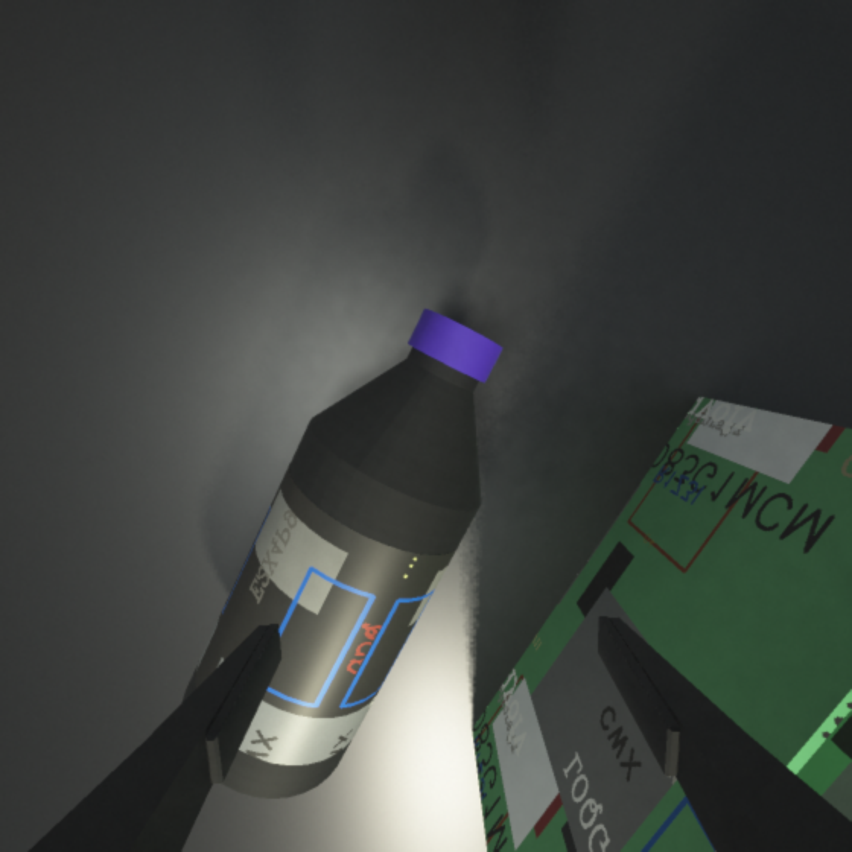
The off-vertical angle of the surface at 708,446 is 0 deg.
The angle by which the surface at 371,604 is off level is 19 deg.
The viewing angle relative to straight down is 11 deg.
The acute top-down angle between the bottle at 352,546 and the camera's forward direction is 29 deg.
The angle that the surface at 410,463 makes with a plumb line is 58 deg.
